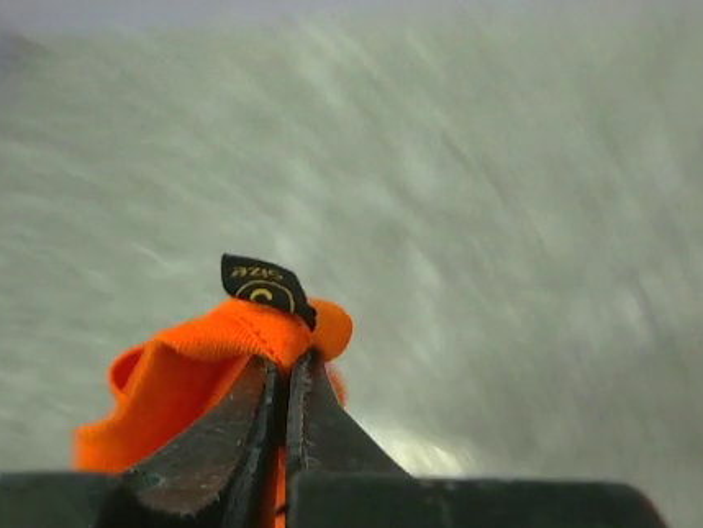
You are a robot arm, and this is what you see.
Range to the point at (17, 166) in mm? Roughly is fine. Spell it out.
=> seven hundred sixty-nine millimetres
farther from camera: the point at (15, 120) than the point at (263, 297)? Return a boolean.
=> true
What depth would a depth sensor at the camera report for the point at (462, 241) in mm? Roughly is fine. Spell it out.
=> five hundred thirty-one millimetres
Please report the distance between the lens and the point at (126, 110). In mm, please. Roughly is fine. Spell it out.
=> seven hundred forty-nine millimetres
